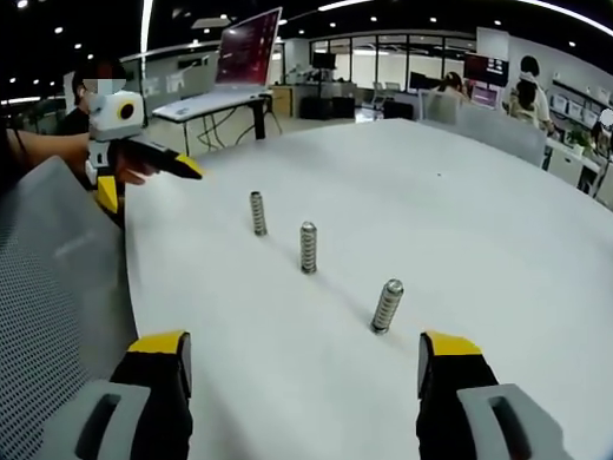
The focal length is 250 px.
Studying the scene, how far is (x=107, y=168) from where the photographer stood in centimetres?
22.3

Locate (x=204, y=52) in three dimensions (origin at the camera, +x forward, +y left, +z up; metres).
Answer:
(4.223, 2.229, 3.984)

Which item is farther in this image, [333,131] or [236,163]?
[333,131]

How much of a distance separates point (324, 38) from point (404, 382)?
6.673 m

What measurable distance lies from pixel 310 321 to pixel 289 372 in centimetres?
5.1

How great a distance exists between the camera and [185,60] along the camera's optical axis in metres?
4.120

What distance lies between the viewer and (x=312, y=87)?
14.282 ft

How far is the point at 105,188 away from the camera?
0.673 feet

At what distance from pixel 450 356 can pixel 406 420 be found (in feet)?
0.368

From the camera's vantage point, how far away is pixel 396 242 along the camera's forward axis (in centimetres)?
29.7

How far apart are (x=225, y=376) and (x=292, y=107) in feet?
16.220

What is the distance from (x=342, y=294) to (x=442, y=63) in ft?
17.761

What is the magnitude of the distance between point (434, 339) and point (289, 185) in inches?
15.33

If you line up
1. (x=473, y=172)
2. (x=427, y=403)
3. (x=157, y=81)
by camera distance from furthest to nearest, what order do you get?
(x=157, y=81) → (x=473, y=172) → (x=427, y=403)

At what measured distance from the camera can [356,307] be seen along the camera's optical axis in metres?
0.219

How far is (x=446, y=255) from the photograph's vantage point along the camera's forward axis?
0.272m

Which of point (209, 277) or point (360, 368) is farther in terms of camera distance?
point (209, 277)

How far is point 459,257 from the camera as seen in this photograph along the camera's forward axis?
266 millimetres

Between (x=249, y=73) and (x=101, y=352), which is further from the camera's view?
(x=249, y=73)

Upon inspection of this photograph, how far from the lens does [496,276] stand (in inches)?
9.21

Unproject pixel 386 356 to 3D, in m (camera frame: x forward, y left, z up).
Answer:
(0.174, -0.064, -0.100)

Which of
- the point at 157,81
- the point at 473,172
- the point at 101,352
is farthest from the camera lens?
the point at 157,81

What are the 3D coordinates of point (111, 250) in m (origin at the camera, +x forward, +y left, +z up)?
(0.282, 0.282, -0.030)
